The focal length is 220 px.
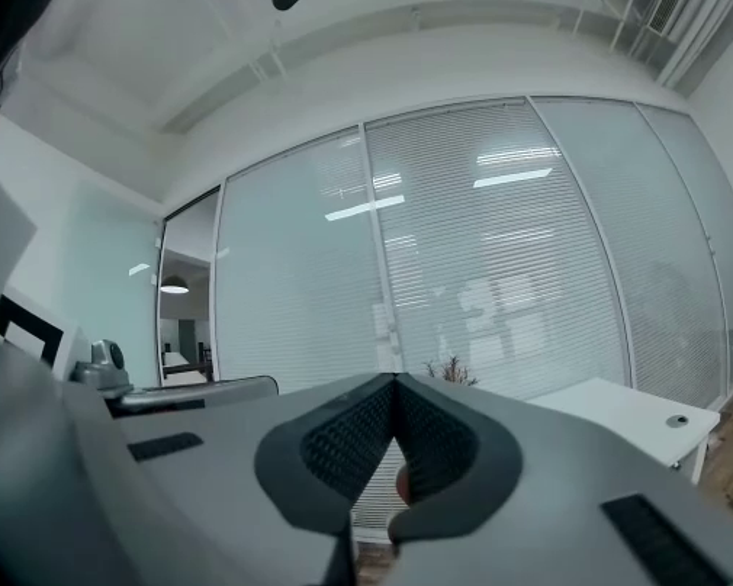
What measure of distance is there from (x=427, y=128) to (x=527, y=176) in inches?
24.80

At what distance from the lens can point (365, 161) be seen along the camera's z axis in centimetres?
110.2

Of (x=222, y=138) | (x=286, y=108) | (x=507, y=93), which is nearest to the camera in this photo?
(x=507, y=93)

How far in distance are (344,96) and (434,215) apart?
3.924 feet

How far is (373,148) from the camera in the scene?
111.0 centimetres

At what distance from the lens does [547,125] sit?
762mm

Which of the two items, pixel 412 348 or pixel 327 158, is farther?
pixel 327 158

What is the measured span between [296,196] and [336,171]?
0.278 meters

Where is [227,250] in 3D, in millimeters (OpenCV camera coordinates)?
(-956, -269, 1380)

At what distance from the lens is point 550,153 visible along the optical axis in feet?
2.508

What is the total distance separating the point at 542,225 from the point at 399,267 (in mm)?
701

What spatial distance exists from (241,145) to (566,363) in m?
2.599

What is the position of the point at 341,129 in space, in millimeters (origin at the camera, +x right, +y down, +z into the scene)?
(-189, -1038, 1191)

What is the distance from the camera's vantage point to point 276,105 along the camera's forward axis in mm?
1466

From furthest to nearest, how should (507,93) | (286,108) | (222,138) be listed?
(222,138) → (286,108) → (507,93)

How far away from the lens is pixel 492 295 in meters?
0.833

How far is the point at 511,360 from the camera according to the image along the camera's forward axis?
0.780m

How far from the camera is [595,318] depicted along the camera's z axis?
658mm

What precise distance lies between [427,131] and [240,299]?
1.488m

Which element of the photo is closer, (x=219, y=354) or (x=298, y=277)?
(x=298, y=277)

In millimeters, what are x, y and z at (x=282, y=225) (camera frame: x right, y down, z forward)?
(-503, -386, 1232)

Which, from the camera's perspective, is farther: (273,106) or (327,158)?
(273,106)

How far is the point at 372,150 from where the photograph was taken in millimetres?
1111
